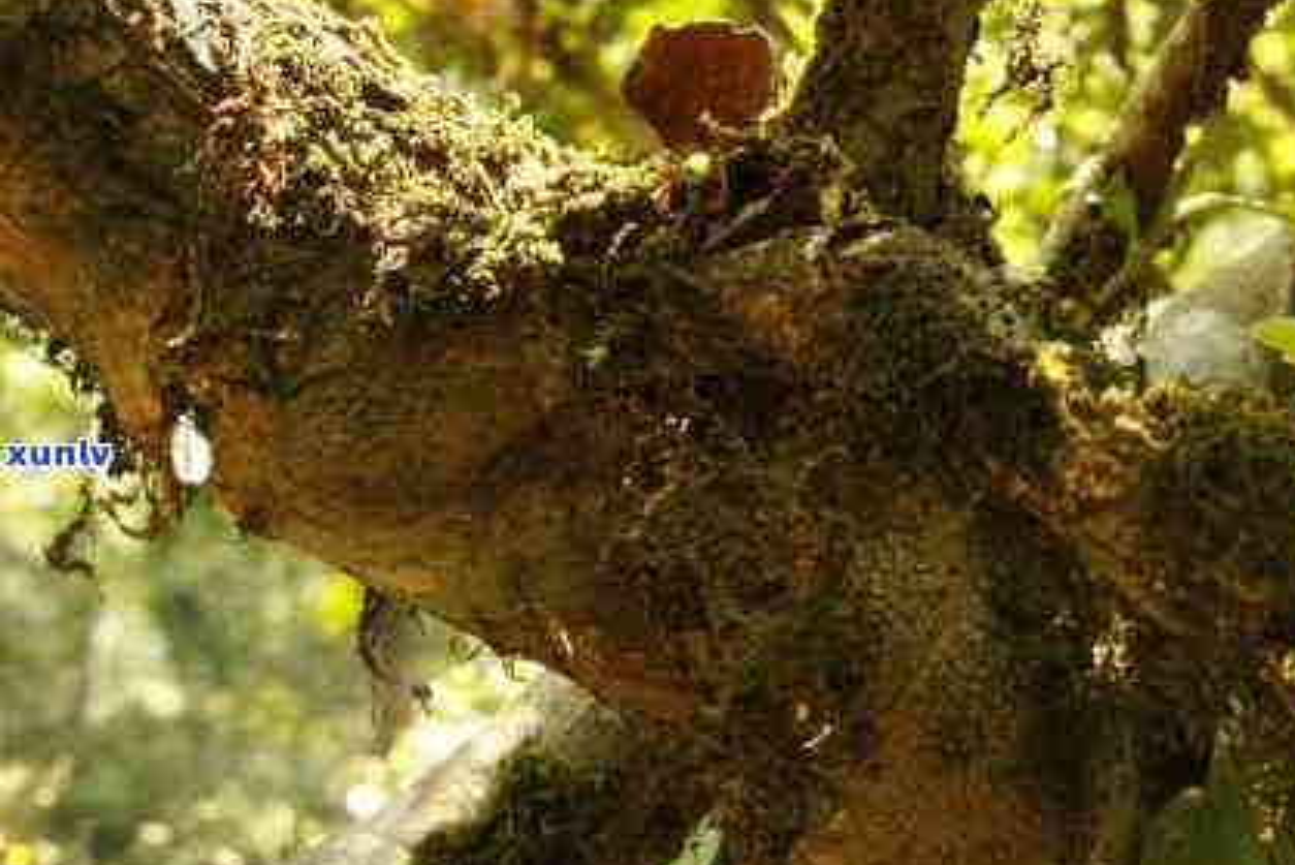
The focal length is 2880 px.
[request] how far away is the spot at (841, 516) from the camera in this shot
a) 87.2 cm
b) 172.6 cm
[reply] a)
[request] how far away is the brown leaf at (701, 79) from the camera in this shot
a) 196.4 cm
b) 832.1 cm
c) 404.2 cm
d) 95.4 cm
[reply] d)
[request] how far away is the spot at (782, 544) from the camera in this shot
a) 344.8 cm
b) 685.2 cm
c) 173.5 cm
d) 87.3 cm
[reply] d)
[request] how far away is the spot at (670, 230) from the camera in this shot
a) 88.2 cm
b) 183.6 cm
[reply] a)
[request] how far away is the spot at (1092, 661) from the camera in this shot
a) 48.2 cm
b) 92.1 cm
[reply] b)
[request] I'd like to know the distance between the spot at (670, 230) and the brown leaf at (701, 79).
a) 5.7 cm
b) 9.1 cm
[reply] b)
